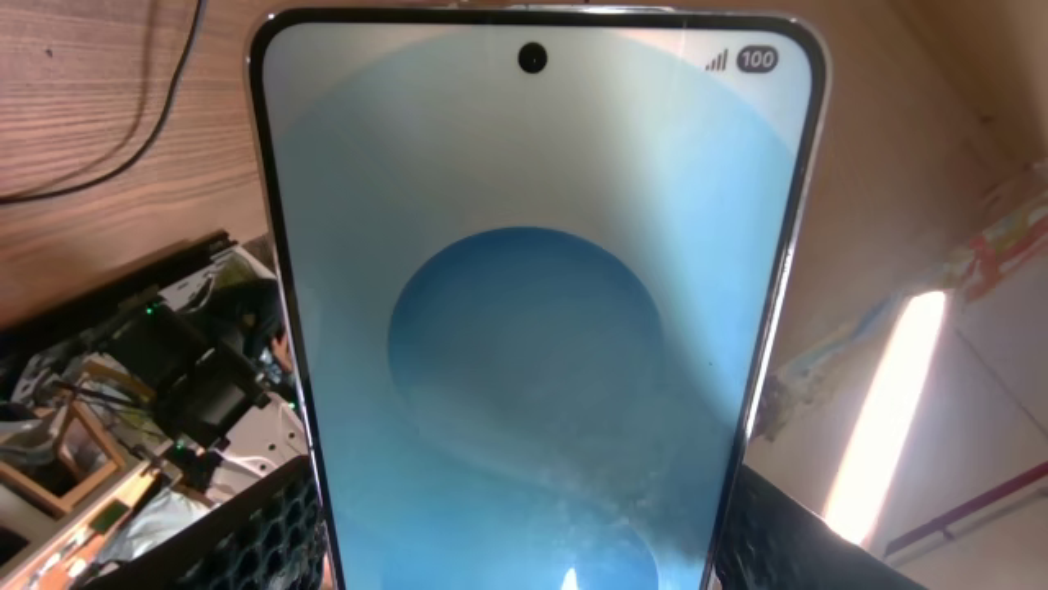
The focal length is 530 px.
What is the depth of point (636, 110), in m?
0.065
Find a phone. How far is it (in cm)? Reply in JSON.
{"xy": [536, 163], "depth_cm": 6.8}
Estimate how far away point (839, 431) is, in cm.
245.6
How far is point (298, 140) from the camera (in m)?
0.067
